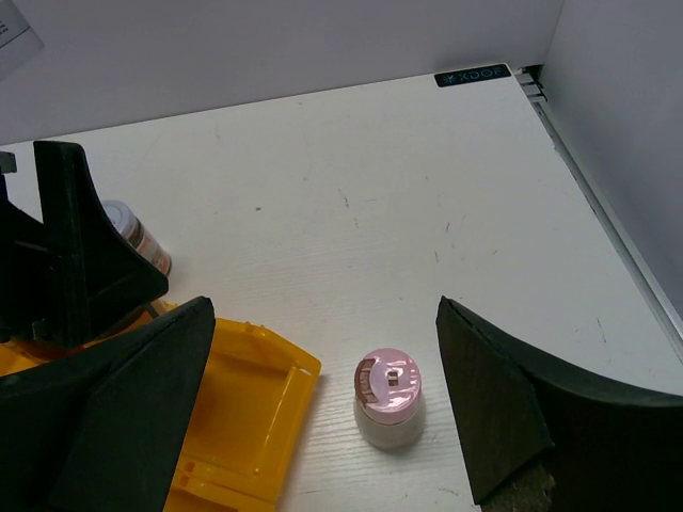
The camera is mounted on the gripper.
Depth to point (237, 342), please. 37.9 centimeters
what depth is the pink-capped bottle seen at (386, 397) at 28.4 centimeters
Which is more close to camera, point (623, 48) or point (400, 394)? point (400, 394)
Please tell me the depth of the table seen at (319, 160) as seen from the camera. 56.5 centimeters
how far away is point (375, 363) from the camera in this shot 29.8 centimeters
